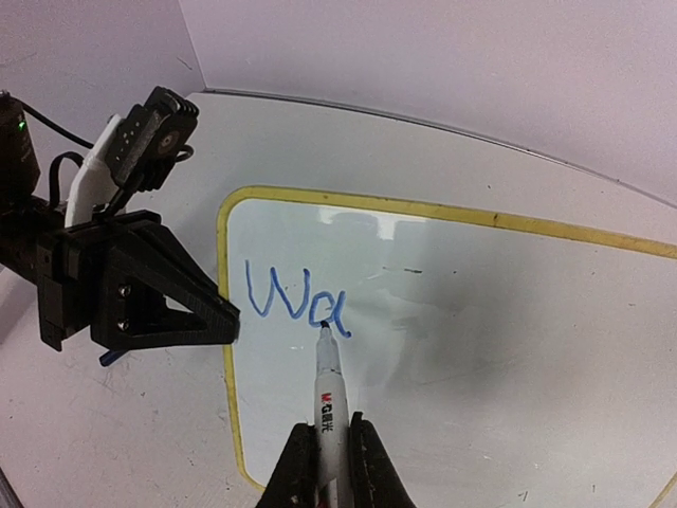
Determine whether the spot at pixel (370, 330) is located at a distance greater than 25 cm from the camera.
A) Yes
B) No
B
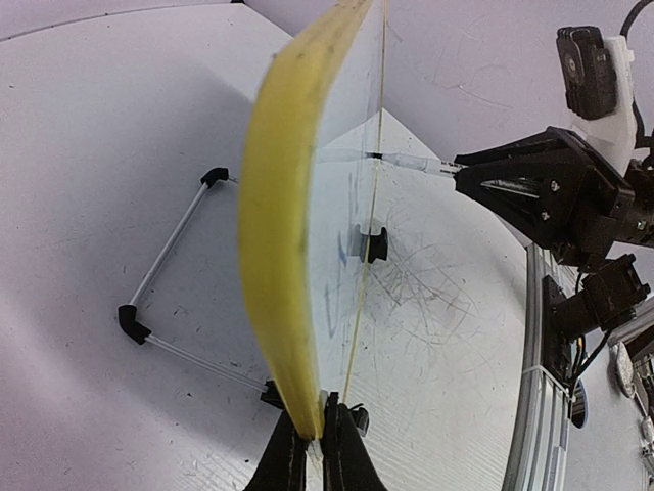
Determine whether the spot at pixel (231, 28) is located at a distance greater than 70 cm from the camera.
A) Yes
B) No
B
